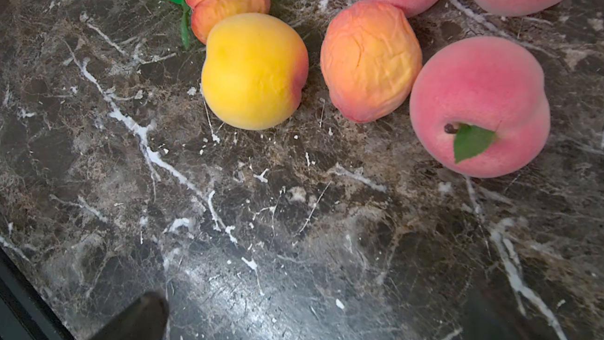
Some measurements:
1. Look at the yellow peach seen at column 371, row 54: is the leaf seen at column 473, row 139 to its left or its right in the photo?
1. left
2. right
2
2. To head to the yellow peach, should the leaf move down or up in the image?
1. up
2. down
1
3. Is the yellow peach over 1.5 inches wide?
1. No
2. Yes
2
